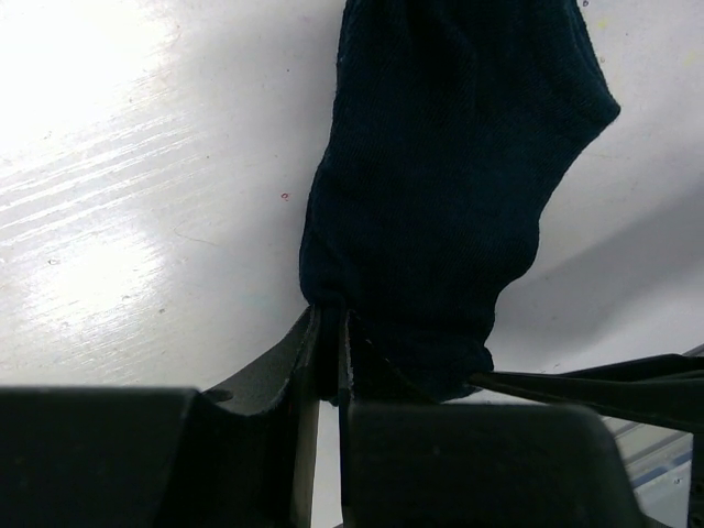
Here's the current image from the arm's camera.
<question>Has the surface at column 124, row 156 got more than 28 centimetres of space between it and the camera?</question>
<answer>Nope.</answer>
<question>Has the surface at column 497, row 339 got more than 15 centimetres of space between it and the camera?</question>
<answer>Yep.</answer>
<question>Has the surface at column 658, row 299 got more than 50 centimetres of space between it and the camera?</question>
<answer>Nope.</answer>
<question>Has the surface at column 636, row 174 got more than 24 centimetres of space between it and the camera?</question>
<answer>Nope.</answer>
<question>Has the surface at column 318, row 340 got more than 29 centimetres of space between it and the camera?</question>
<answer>Nope.</answer>
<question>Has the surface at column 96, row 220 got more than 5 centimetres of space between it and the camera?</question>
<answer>Yep.</answer>
